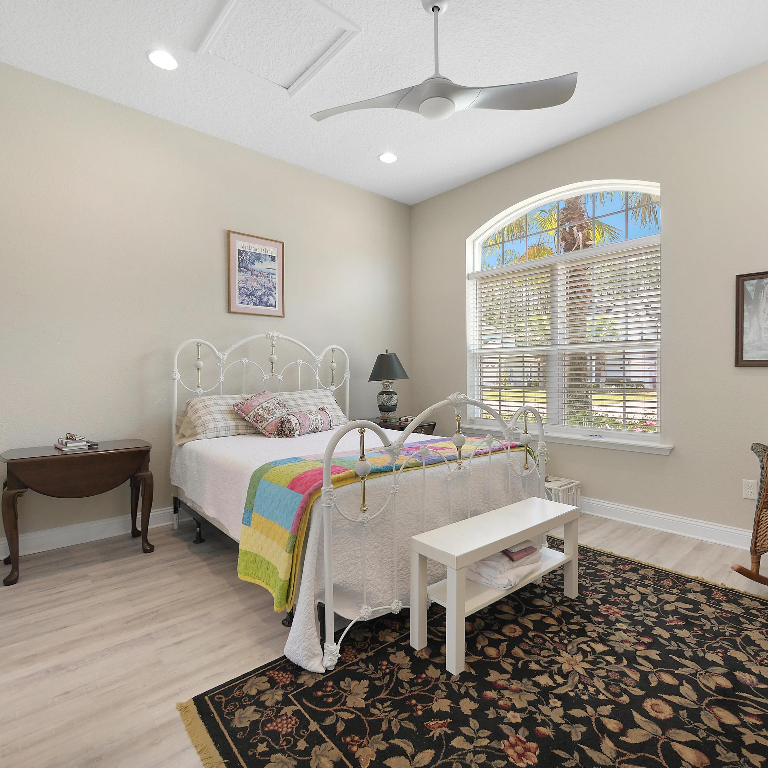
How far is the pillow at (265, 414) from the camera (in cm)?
329.9
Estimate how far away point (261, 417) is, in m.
3.22
